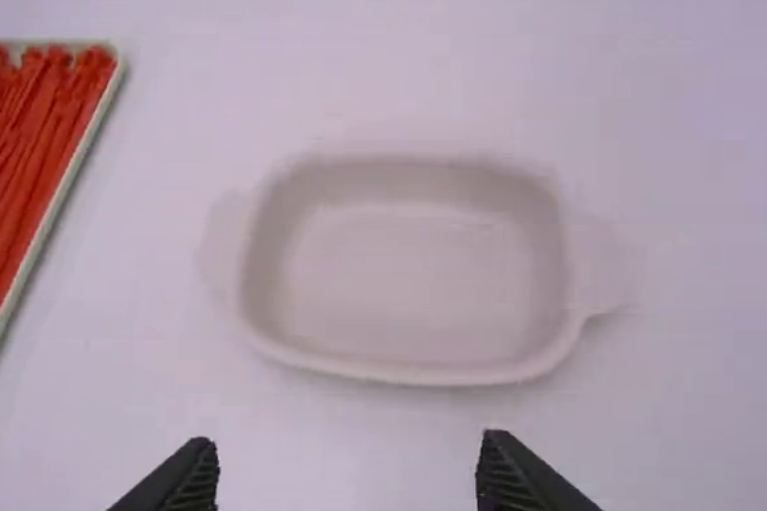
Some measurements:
Which way is the white rectangular baking dish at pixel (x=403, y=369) from the fingertips, left or right, and how far (cm)? Tell me briefly.

Roughly 2.8 cm right for the white rectangular baking dish.

Tell me the along-axis distance from the gripper's tips to the white rectangular baking dish. (Unit: cm) Tell me briefly.

Looks like 15.1 cm.

